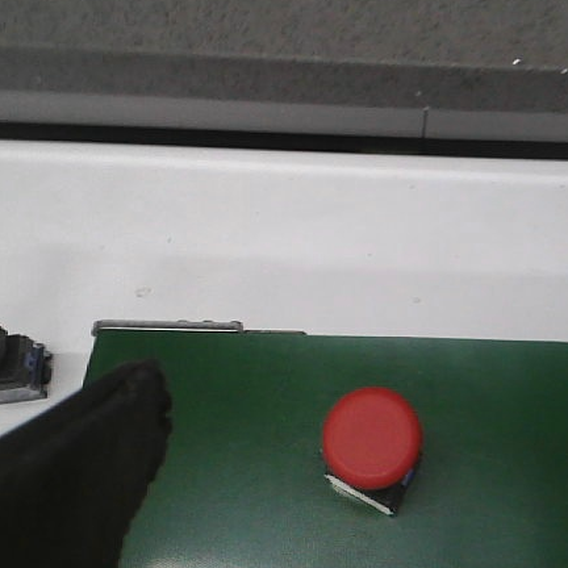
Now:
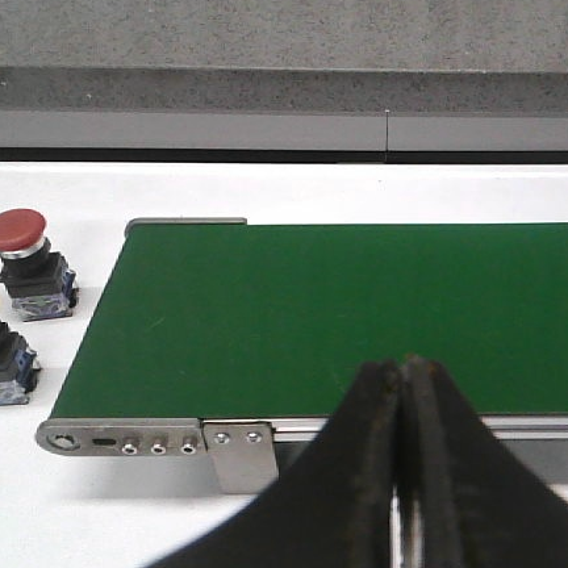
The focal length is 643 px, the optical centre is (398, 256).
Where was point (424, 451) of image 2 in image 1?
on the gripper
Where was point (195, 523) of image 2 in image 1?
out of view
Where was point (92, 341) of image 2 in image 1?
hidden
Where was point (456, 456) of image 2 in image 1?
on the gripper
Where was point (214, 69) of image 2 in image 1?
[200, 56]
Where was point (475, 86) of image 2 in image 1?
[547, 85]
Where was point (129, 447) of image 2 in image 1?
out of view
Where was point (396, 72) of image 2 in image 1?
[443, 68]
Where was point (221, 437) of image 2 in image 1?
out of view
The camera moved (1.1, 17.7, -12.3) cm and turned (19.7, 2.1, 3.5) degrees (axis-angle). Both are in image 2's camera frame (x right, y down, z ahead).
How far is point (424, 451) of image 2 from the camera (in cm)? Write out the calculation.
Match in image 1: it moves with the camera, so can't triangulate
Depth ~ 8.9 cm
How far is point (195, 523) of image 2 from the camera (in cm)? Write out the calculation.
Match in image 1: out of view, so can't triangulate
Depth ~ 34.2 cm
